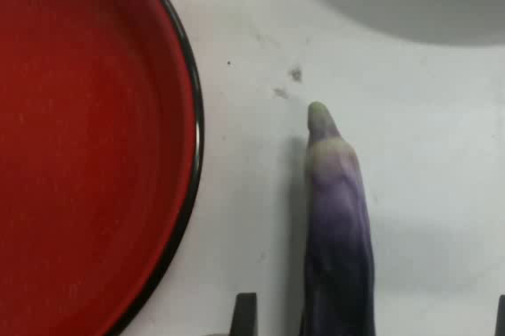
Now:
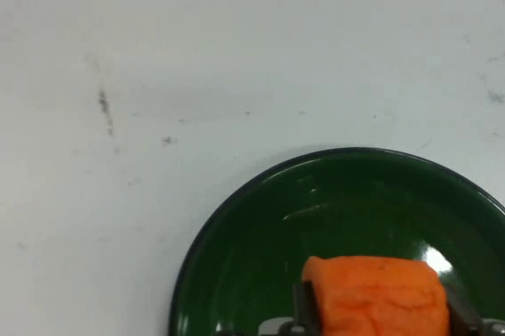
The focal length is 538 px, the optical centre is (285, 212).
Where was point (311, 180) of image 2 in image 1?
out of view
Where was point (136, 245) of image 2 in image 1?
out of view
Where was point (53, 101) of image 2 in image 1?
out of view
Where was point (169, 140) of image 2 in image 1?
out of view
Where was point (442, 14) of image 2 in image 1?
out of view
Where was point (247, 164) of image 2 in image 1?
out of view
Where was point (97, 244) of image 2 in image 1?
out of view
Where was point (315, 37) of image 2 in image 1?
out of view
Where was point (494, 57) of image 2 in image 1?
out of view
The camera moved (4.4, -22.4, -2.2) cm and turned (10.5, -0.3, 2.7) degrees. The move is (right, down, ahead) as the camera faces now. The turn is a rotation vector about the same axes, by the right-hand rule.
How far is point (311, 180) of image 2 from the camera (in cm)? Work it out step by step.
In image 1: out of view, so can't triangulate
Estimated depth ≈ 34.7 cm
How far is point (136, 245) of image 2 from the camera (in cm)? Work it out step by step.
In image 1: out of view, so can't triangulate
Estimated depth ≈ 35.8 cm
